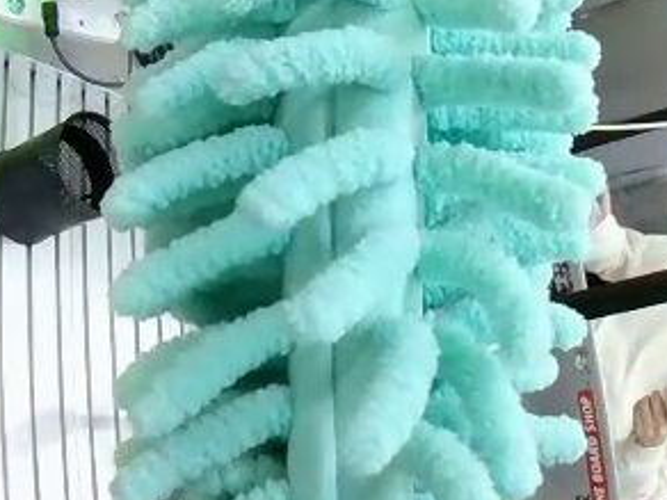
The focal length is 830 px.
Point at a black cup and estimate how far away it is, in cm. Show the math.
Position in the image: (46, 186)
Edge pixels: (32, 138), (79, 225)
Size in the image = sqrt((79 - 32)^2 + (225 - 138)^2) = 99 px
Physical size ≈ 7.7 cm
Depth = focal length * physical size / size in the image = 830 * 7.7 / 99 = 64.6 cm
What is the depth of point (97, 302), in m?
0.710
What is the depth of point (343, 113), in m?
0.107
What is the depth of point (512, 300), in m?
0.107
